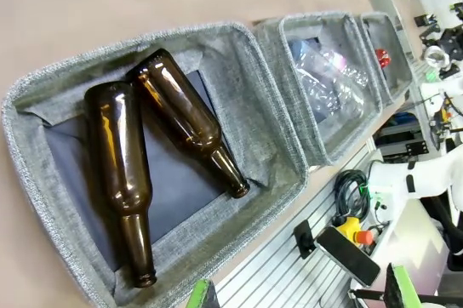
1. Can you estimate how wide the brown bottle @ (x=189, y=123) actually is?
2.0 inches
